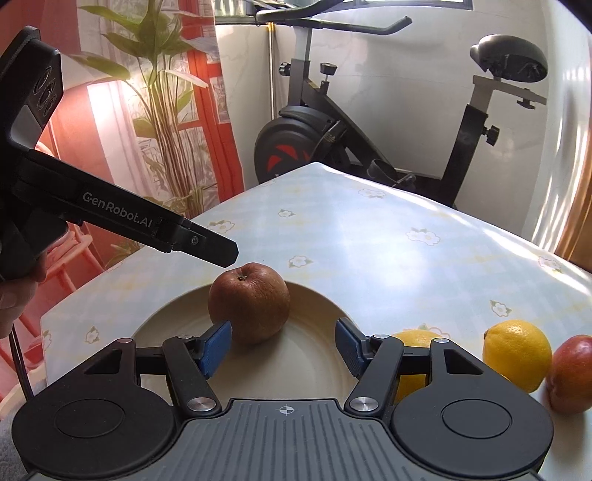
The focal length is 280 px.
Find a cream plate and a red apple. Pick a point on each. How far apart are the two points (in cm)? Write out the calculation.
Cream plate: pixel (299, 363), depth ≈ 20.7 cm
Red apple: pixel (249, 296), depth ≈ 19.7 cm
Offset in the image plane ≈ 6.6 cm
Depth offset = 20.7 - 19.7 = 1.0 cm
Total distance = sqrt(offset in the image plane^2 + depth offset^2) = sqrt(6.6^2 + 1.0^2) = 6.7 cm
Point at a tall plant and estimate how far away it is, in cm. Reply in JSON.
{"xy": [173, 177], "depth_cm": 69.3}
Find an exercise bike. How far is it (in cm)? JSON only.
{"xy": [311, 129], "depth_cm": 86.9}
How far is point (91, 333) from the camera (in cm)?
25.2
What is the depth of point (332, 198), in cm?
43.2
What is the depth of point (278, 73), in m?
1.093
